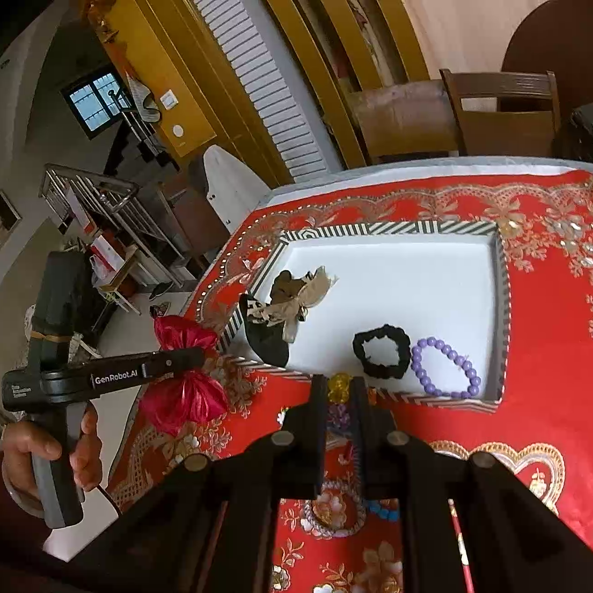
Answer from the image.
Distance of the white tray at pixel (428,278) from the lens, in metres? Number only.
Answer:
0.319
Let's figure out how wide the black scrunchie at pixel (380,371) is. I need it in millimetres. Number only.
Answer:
57
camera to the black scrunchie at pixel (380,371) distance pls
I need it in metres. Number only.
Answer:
0.263
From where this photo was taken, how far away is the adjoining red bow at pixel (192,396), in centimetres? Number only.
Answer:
21.4
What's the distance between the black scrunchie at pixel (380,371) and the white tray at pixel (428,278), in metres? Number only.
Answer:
0.131
